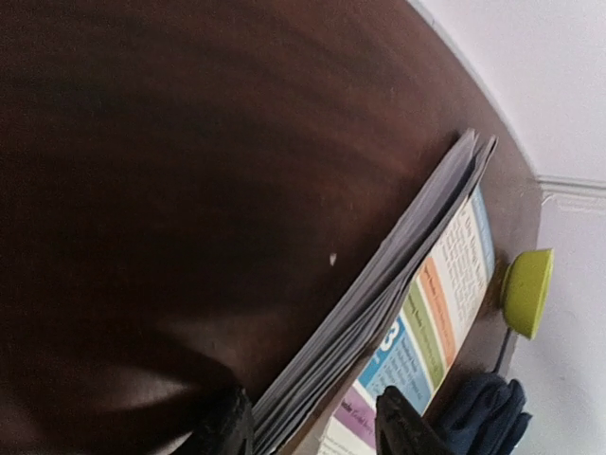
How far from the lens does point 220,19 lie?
0.070m

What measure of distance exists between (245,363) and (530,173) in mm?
473

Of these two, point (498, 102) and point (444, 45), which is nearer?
point (444, 45)

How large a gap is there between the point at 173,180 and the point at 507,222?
1.089 ft

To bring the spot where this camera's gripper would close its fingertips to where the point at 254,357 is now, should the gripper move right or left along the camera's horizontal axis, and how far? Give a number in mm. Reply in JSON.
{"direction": "left", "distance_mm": 19}

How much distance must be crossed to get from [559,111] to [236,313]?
367mm

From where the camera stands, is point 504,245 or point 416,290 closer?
point 416,290

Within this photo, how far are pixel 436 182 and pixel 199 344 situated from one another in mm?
134

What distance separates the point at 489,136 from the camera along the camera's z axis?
0.226 m

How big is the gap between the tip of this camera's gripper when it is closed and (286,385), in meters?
0.013

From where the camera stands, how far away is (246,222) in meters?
0.087

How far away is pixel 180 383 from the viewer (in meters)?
0.078

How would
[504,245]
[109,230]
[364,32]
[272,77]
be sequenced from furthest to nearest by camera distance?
[504,245]
[364,32]
[272,77]
[109,230]

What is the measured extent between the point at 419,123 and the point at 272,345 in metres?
0.121

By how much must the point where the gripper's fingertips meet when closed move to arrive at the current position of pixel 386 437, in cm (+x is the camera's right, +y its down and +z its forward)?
(2.1, 0.5, -1.4)

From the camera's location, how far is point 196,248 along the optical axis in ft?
0.254

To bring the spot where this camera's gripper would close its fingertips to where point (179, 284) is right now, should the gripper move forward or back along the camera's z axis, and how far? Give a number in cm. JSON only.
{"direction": "back", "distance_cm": 1.8}

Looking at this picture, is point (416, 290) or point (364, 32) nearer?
point (364, 32)

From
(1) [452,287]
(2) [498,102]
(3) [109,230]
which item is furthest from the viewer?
(2) [498,102]

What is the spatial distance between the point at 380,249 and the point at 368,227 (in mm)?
13

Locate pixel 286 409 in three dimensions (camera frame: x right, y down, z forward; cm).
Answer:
(-0.9, 5.9, 9.9)

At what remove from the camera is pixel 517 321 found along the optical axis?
0.971 feet

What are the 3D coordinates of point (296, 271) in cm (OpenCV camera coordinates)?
(-0.5, 1.1, 10.2)

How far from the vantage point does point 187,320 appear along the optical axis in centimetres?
7.8

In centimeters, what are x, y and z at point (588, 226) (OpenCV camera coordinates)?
(58.6, -2.4, 49.7)

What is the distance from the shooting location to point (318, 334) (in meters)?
0.111

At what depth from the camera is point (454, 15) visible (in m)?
0.155
